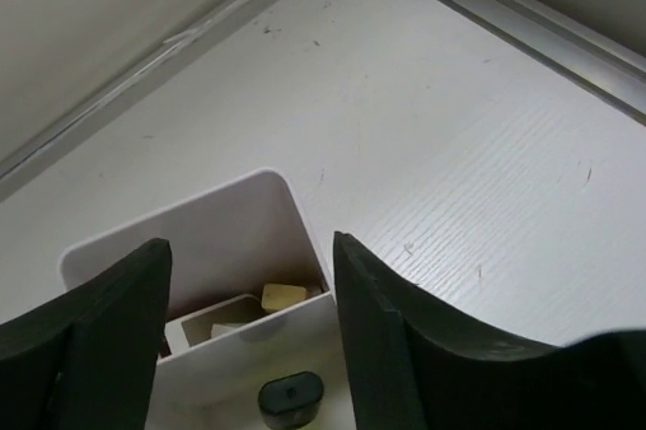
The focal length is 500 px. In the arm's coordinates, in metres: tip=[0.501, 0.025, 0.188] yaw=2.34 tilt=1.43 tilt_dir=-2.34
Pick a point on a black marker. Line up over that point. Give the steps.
Black marker: pixel (290, 401)
Spot straight below the gripper: (306, 330)
Error right in the picture ≈ -0.009 m
Error up in the picture ≈ -0.029 m
Picture right, in the arm's axes = (cos(yaw), sin(yaw)) = (cos(2.34), sin(2.34)) = (-0.696, 0.718)
Picture up, in the arm's axes = (-sin(yaw), cos(yaw)) = (-0.718, -0.696)
Move = error right · picture right + error up · picture up = -0.009 · (-0.696, 0.718) + (-0.029) · (-0.718, -0.696) = (0.027, 0.014) m
Goal = tip + move = (0.501, 0.025) + (0.027, 0.014) = (0.528, 0.039) m
Length of the move = √(0.027² + 0.014²) = 0.030 m
Already lined up (within 0.02 m)? 0.030 ≥ 0.02, so no
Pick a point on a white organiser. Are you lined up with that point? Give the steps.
White organiser: pixel (242, 216)
Spot straight below the gripper: (306, 330)
Error right in the picture ≈ -0.017 m
Error up in the picture ≈ 0.036 m
Picture right, in the arm's axes = (cos(yaw), sin(yaw)) = (cos(2.34), sin(2.34)) = (-0.696, 0.718)
Picture up, in the arm's axes = (-sin(yaw), cos(yaw)) = (-0.718, -0.696)
Move = error right · picture right + error up · picture up = -0.017 · (-0.696, 0.718) + 0.036 · (-0.718, -0.696) = (-0.014, -0.037) m
Goal = tip + move = (0.501, 0.025) + (-0.014, -0.037) = (0.487, -0.012) m
Length of the move = √((-0.014)² + (-0.037)²) = 0.040 m
Lined up (within 0.02 m)? 0.040 ≥ 0.02, so no
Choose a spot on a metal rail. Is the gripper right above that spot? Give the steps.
Metal rail: pixel (522, 6)
Spot straight below the gripper: (306, 330)
Error right in the picture ≈ 0.168 m
Error up in the picture ≈ 0.252 m
Picture right, in the arm's axes = (cos(yaw), sin(yaw)) = (cos(2.34), sin(2.34)) = (-0.696, 0.718)
Picture up, in the arm's axes = (-sin(yaw), cos(yaw)) = (-0.718, -0.696)
Move = error right · picture right + error up · picture up = 0.168 · (-0.696, 0.718) + 0.252 · (-0.718, -0.696) = (-0.298, -0.055) m
Goal = tip + move = (0.501, 0.025) + (-0.298, -0.055) = (0.203, -0.030) m
Length of the move = √((-0.298)² + (-0.055)²) = 0.303 m
Lined up (within 0.02 m)? 0.303 ≥ 0.02, so no
